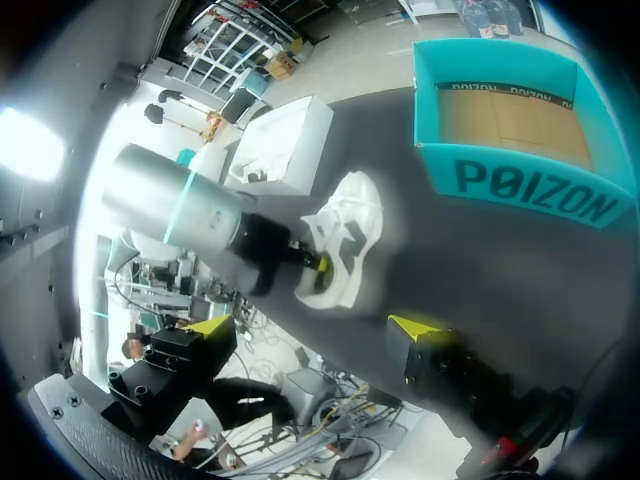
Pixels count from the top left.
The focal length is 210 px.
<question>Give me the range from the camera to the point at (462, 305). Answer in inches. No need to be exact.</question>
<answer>approximately 11 in</answer>
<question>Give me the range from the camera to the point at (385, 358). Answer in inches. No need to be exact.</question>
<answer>approximately 14 in</answer>
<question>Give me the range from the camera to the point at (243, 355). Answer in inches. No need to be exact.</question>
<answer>approximately 73 in</answer>
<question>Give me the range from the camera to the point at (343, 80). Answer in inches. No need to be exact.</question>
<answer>approximately 67 in</answer>
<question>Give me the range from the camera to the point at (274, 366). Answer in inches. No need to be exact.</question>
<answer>approximately 61 in</answer>
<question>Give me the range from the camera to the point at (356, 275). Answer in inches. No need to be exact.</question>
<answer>approximately 15 in</answer>
